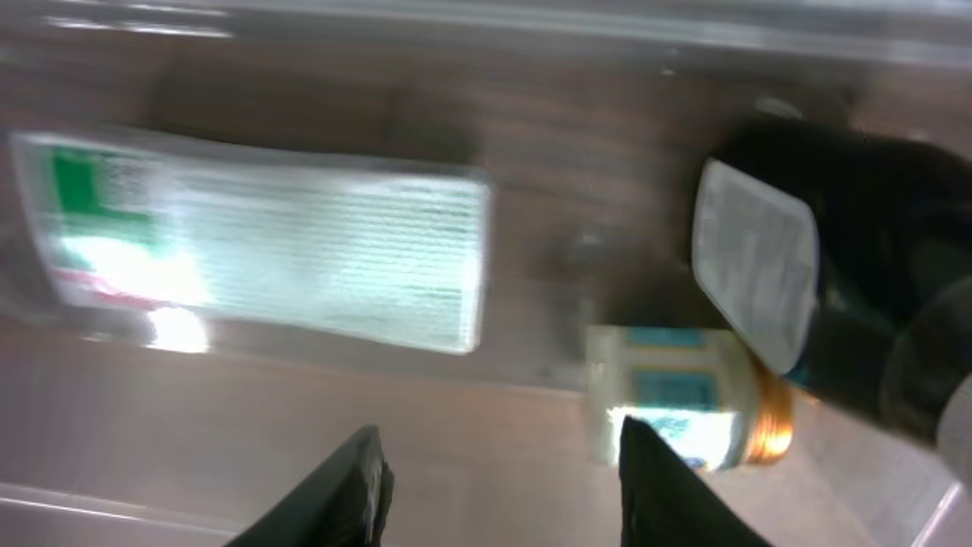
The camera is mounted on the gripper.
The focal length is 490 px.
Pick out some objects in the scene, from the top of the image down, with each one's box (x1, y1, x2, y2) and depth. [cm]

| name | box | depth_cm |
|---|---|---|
| black bottle | [693, 115, 972, 483] | 7.9 |
| white plastic packet | [12, 131, 492, 354] | 13.1 |
| small glass jar | [586, 325, 793, 471] | 12.8 |

